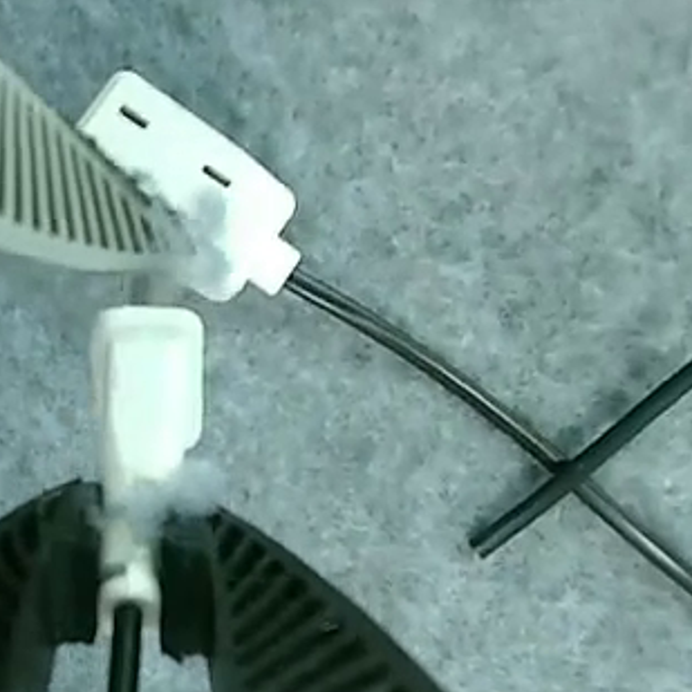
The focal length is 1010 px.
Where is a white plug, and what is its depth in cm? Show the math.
Position in the image: (234, 209)
Endpoints: (87, 111), (286, 279)
Apparent size = √((286 − 87)² + (279 − 111)²) = 260 px
Physical size ≈ 5.6 cm
Depth = focal length × physical size / apparent size = 1010 × 5.6 / 260 = 21.8 cm
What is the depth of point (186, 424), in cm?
13.2
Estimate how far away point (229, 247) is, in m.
0.214
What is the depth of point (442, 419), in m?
0.234
